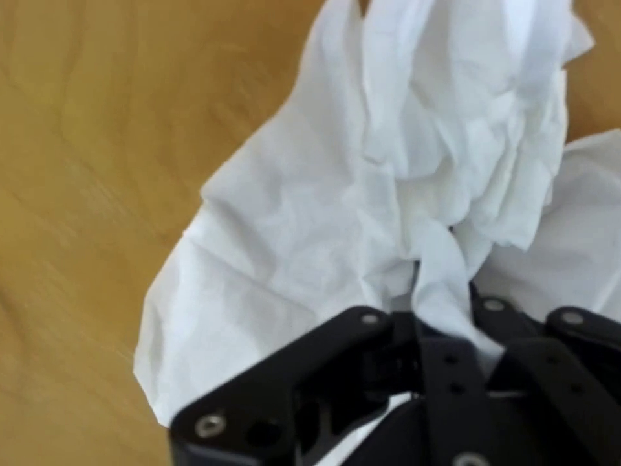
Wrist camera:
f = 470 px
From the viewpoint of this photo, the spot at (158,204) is 15 cm away.
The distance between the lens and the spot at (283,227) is 15 cm.
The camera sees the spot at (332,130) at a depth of 13 cm.
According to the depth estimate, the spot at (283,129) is 13 cm from the camera.
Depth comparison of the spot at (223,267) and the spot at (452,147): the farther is the spot at (223,267).
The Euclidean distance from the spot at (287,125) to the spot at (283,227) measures 3 cm.
